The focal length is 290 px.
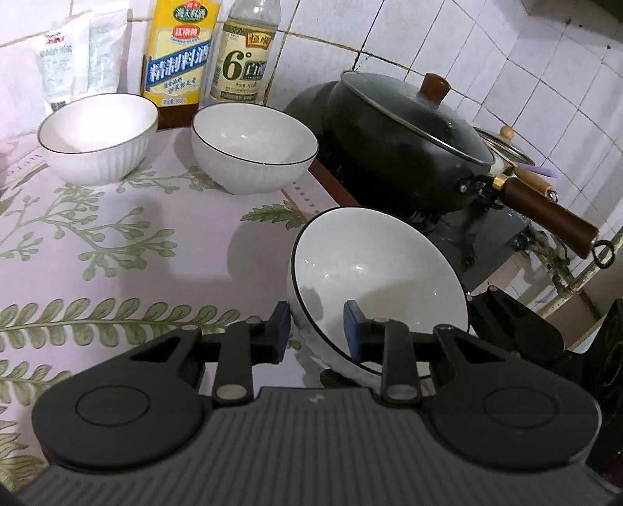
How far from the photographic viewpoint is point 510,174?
0.57 m

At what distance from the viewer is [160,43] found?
21.9 cm

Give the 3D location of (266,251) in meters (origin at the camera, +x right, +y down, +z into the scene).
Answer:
(-0.038, 0.008, 0.232)

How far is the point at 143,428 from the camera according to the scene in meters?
0.04

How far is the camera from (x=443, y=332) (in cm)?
9.0

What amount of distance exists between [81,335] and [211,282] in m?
0.10

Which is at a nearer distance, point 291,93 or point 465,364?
point 465,364

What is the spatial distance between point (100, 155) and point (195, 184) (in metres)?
0.10

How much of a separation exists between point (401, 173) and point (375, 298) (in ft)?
0.59

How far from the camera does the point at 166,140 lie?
0.944ft

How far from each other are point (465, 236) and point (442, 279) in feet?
1.03

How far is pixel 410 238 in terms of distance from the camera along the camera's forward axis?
0.19 m

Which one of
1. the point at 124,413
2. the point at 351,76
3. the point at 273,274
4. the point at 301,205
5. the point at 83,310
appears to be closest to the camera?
the point at 124,413

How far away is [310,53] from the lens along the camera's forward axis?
39.3 cm

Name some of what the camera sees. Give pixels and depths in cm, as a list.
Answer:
- black pot [405,144]: 29.1 cm
- bottles [179,51]: 23.9 cm

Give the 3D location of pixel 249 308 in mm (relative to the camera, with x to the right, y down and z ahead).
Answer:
(-45, 45, 192)

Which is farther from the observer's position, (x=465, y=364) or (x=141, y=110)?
(x=141, y=110)

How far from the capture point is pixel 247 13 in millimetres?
256
